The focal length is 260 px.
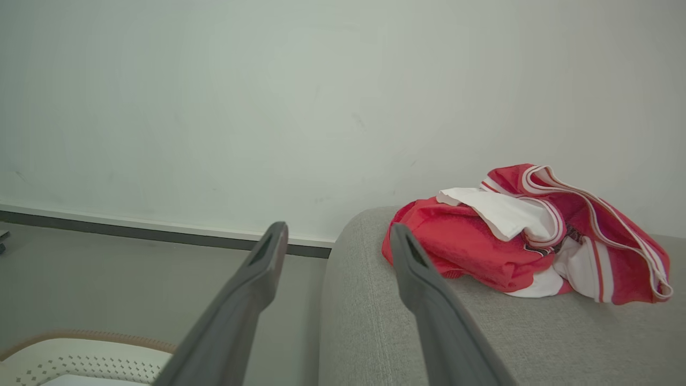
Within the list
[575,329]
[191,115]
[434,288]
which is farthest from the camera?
[191,115]

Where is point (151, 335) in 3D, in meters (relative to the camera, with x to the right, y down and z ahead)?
(-0.409, 0.262, 0.545)

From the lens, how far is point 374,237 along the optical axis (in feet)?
1.30

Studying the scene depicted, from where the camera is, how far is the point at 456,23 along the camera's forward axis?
1.729 ft

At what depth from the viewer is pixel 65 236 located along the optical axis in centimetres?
74.1

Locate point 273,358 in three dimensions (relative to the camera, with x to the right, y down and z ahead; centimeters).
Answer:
(-14.6, 30.8, 54.8)

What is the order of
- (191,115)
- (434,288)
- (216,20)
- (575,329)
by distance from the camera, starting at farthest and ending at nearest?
(191,115) → (216,20) → (575,329) → (434,288)

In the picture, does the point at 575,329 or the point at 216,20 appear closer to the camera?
the point at 575,329

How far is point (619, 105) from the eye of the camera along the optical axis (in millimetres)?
608

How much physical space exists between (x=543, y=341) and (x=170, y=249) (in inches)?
34.88

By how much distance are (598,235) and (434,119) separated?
0.45 meters

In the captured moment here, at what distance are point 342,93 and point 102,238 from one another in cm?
82.0

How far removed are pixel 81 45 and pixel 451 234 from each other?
825mm

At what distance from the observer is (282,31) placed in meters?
0.53

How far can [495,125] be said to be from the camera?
2.088 ft

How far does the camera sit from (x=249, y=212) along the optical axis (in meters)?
0.75

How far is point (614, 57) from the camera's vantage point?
0.55 meters

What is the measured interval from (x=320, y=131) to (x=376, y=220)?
315 mm

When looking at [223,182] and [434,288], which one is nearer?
[434,288]

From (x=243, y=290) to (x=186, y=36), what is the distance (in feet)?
2.20

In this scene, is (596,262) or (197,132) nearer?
(596,262)

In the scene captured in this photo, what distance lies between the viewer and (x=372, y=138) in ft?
2.13

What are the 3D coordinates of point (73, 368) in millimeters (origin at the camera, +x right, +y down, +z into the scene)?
(-436, 251, 392)
